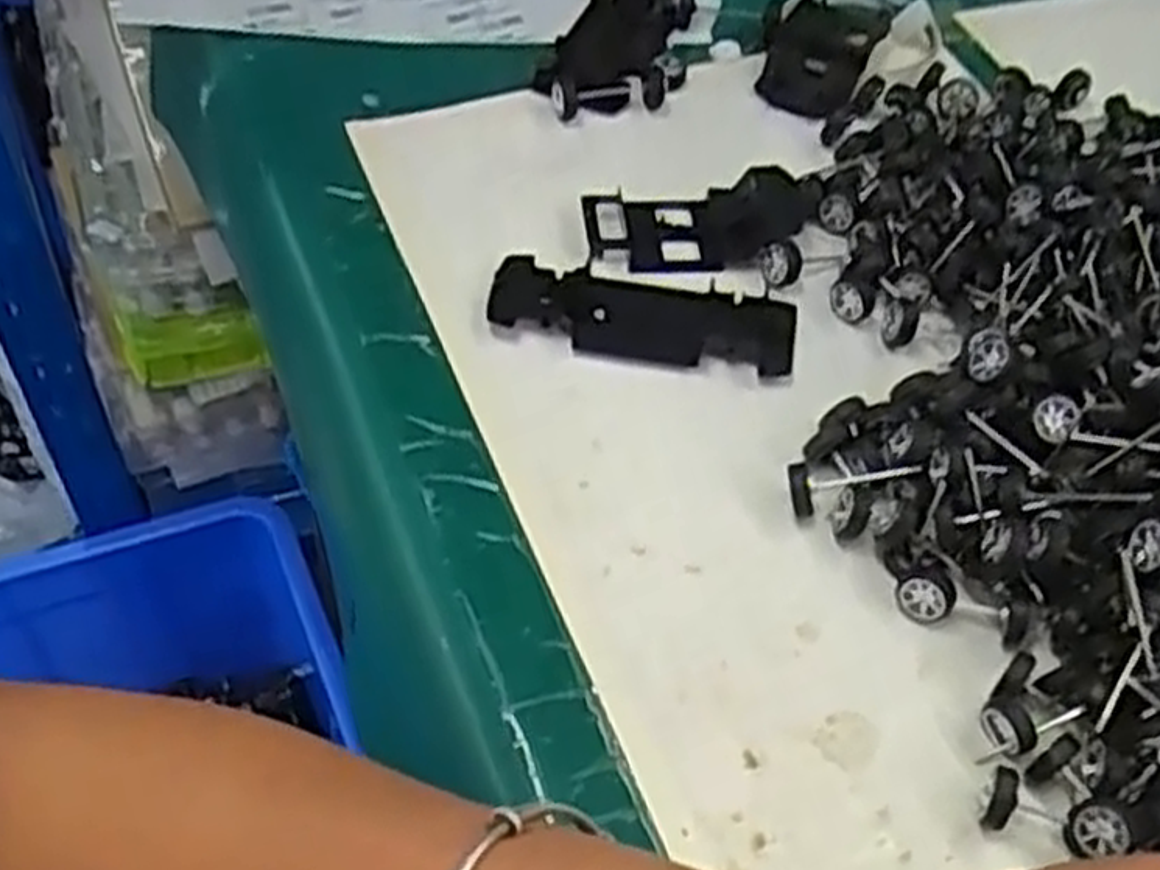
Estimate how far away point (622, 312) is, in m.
0.505
